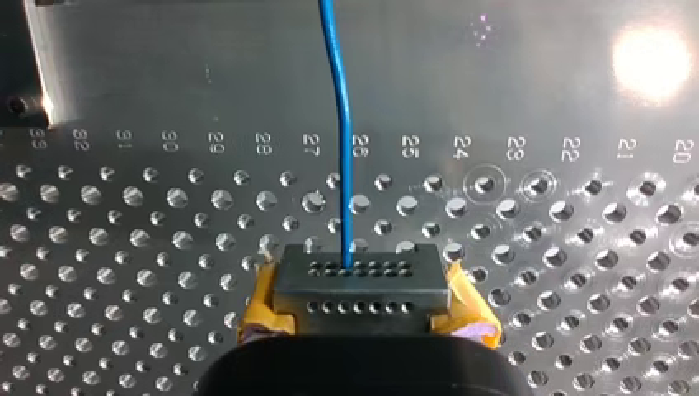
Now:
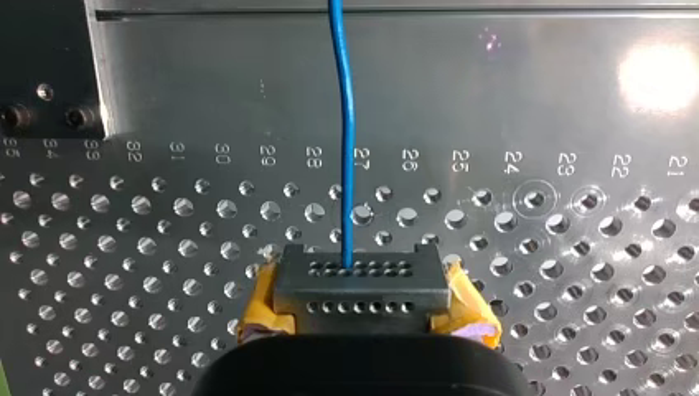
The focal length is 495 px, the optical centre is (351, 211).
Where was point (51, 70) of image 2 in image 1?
out of view
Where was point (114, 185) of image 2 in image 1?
[63, 175]
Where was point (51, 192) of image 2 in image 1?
[0, 183]
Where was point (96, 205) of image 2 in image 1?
[46, 195]
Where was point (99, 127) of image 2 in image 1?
[43, 115]
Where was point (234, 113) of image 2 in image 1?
[180, 99]
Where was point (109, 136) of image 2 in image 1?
[54, 124]
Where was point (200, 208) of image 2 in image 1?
[150, 198]
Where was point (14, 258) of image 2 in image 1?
out of view
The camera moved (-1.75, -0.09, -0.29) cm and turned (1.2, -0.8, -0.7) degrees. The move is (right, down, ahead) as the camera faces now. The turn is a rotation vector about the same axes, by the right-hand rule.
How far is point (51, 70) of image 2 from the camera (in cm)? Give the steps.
Same point in image 1: out of view, so can't triangulate
Depth ≈ 20.8 cm
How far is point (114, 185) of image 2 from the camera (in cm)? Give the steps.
Same point in image 1: (63, 175)
Lens distortion: small
With the camera's turn undone = (63, 175) rotated by (-1.2, 0.8, 0.7) degrees = (73, 182)
Disparity in x = 73 − 114 = -41 px
Pixels from centre = 73 − 351 = -278 px
Depth = (focal length × move right − pixels from centre × move ahead) / disparity = (495 × (-1.75) − (-278) × (-0.29)) / (-41) = (-866.25 − 80.62) / (-41) = -946.87 / (-41) = 23.1 cm
